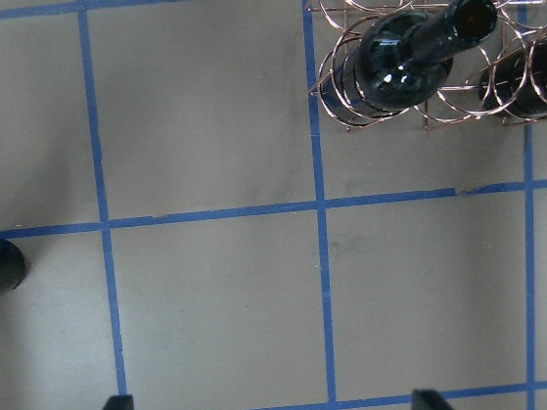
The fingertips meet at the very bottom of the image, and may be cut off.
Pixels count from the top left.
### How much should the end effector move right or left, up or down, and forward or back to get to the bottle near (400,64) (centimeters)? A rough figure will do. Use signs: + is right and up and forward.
10, 16, 17

